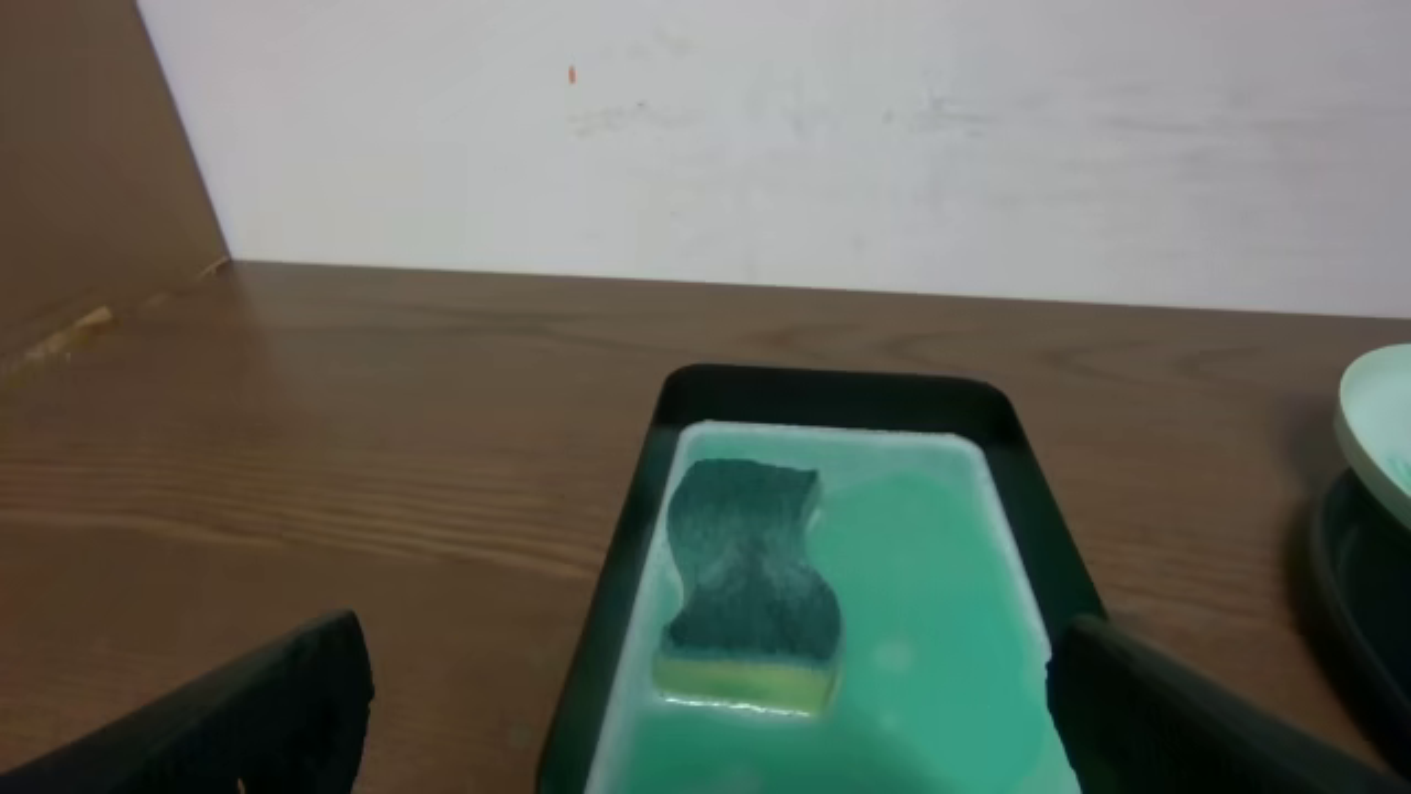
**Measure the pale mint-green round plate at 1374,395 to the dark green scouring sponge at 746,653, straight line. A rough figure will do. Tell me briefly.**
About 371 millimeters apart.

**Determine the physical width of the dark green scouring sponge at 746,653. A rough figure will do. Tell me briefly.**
About 66 millimeters.

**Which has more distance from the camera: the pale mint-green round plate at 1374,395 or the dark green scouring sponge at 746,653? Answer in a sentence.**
The pale mint-green round plate is further.

